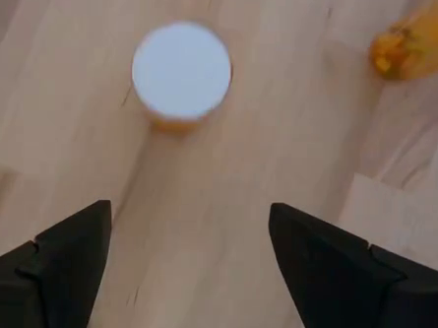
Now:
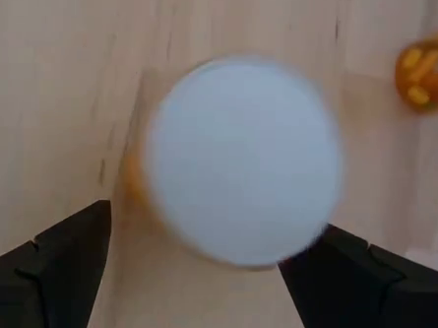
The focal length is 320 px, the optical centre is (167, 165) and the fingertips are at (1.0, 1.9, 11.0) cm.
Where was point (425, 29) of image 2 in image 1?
[407, 8]
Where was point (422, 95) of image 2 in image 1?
[386, 64]
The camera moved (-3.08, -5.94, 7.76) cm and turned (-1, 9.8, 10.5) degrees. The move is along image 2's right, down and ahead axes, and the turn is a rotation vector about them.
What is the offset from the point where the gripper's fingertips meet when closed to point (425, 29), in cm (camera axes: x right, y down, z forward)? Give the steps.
Same point in image 1: (407, 8)
Lens distortion: small
Without the rotation = (407, 8) rotated by (1, -9.8, -10.5) degrees = (304, -17)
Disparity in x = 304 - 425 = -121 px
Pixels from centre = 304 - 167 = 137 px
Depth = (focal length * move right - pixels from centre * move ahead) / disparity = (320 * (-3.08) - 137 * 7.76) / (-121) = (-985.6 - 1063.12) / (-121) = -2048.72 / (-121) = 16.9 cm
Right of the camera ~ 13.8 cm
Down from the camera ~ -7.3 cm
From the fingertips = (right, down, depth) - fingertips = (13.8, -7.3, 16.9) - (1.0, 1.9, 11.0) = (12.8, -9.2, 5.9) cm
Between the fingers? no
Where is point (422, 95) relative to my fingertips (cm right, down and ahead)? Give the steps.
Same point in image 1: (386, 64)
Lens distortion: small
Without the rotation = (386, 64) rotated by (1, -9.8, -10.5) degrees = (295, 37)
Disparity in x = 295 - 422 = -127 px
Pixels from centre = 295 - 167 = 128 px
Depth = (focal length * move right - pixels from centre * move ahead) / disparity = (320 * (-3.08) - 128 * 7.76) / (-127) = (-985.6 - 993.28) / (-127) = -1978.88 / (-127) = 15.6 cm
Right of the camera ~ 12.6 cm
Down from the camera ~ -3.5 cm
From the fingertips = (right, down, depth) - fingertips = (12.6, -3.5, 15.6) - (1.0, 1.9, 11.0) = (11.6, -5.4, 4.6) cm
Between the fingers? no
